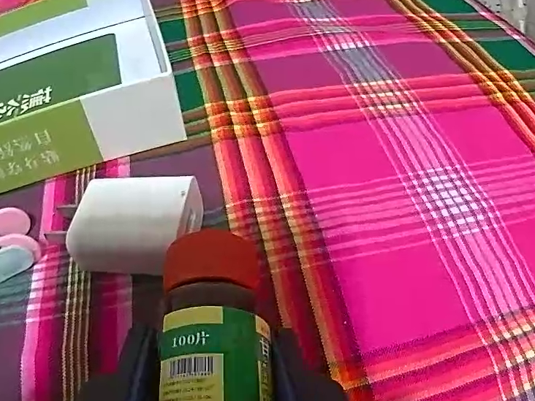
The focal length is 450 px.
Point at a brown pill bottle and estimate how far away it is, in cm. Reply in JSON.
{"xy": [215, 396], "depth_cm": 9.2}
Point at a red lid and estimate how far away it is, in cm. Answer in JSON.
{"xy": [202, 255], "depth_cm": 11.9}
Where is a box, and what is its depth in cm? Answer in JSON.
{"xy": [64, 83], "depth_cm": 23.7}
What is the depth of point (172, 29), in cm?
26.6
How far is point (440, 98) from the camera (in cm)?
19.0
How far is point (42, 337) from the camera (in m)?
0.142
